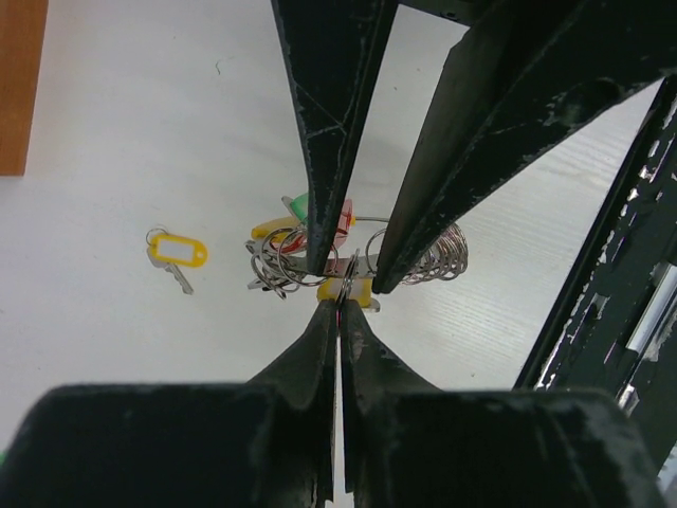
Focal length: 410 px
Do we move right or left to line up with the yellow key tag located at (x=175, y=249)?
Confirmed: left.
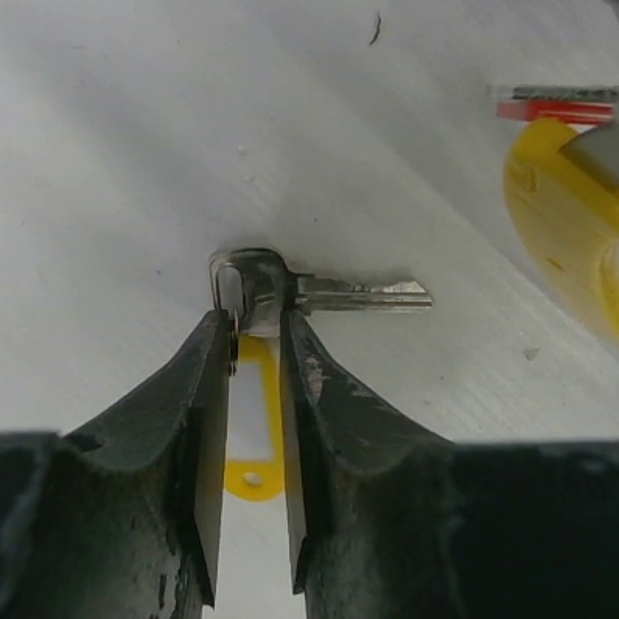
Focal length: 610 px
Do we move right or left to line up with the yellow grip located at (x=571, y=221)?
Confirmed: right.
